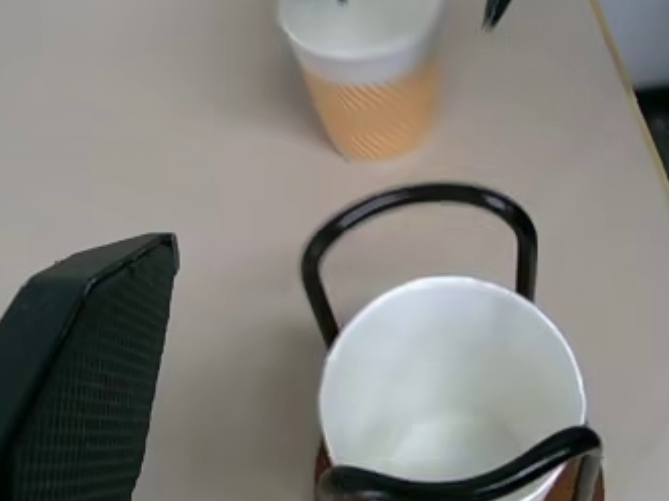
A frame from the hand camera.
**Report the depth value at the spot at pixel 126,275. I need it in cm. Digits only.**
8.5

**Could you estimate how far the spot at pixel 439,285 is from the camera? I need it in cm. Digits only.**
23.3

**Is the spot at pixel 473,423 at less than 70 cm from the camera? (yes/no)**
Yes

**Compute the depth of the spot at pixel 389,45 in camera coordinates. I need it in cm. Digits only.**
32.4

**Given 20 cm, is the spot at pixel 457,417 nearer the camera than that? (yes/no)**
No

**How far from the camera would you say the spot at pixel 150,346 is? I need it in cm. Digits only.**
9.3

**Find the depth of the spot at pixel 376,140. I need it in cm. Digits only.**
37.5

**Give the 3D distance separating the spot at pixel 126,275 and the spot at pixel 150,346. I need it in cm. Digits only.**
1.2

